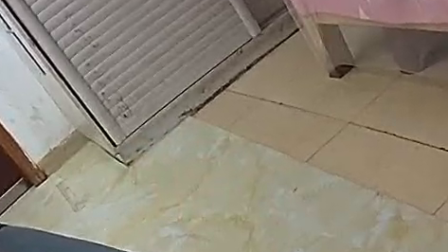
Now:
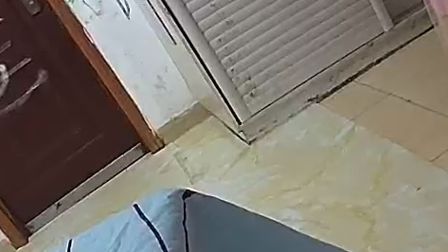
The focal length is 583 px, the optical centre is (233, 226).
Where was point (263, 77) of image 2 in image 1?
[135, 96]
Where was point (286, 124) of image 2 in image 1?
[162, 141]
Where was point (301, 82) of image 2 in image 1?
[174, 97]
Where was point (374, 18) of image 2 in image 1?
[241, 25]
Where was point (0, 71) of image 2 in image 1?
out of view
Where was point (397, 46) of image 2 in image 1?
[266, 51]
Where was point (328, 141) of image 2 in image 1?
[203, 154]
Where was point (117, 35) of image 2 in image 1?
out of view
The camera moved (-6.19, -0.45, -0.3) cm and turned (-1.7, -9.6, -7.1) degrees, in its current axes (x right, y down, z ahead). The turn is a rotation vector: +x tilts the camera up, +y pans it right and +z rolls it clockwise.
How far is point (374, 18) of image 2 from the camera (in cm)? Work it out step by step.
Same point in image 1: (241, 25)
Lens distortion: too large to triangulate
Estimated depth: about 222.9 cm
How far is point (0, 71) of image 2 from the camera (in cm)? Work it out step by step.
Same point in image 1: out of view, so can't triangulate
Estimated depth: about 246.8 cm
